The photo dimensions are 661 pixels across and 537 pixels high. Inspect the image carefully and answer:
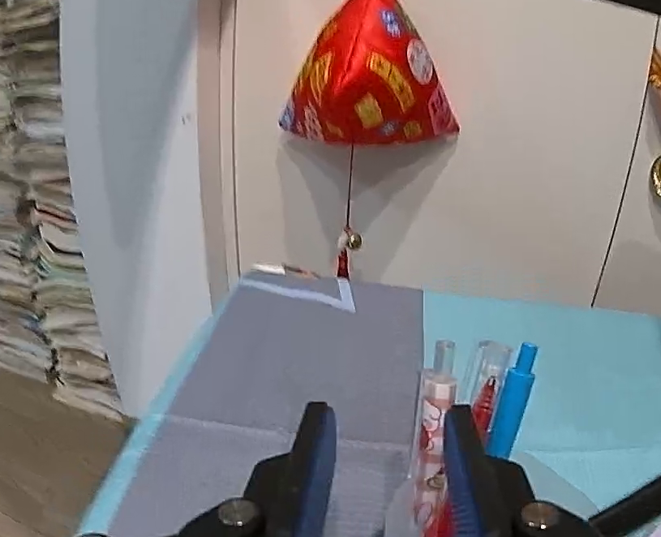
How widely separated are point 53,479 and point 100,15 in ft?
2.690

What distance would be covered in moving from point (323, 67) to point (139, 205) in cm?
34.2

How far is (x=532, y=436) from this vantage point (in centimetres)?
29.1

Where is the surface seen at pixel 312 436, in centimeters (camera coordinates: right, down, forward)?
(-0.4, 3.6, 10.5)

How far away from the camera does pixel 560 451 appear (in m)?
0.278

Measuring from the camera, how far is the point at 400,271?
683 millimetres

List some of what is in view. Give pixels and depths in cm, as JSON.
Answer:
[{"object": "blue pen", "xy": [514, 397], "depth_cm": 15.9}, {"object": "red hanging ornament", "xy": [371, 81], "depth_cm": 43.6}]

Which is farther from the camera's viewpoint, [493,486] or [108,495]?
[108,495]

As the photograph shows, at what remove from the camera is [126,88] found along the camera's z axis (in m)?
0.581

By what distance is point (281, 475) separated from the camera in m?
0.091

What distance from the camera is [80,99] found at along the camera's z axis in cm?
60.2

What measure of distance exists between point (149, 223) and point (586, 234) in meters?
0.594

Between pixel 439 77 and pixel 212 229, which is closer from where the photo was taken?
pixel 439 77

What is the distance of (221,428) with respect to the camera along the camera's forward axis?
0.976 feet

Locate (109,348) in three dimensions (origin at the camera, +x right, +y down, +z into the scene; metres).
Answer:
(-0.391, 0.134, 0.808)

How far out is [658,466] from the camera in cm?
25.6

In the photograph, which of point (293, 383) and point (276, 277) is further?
point (276, 277)

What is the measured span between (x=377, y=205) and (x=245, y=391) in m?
0.377
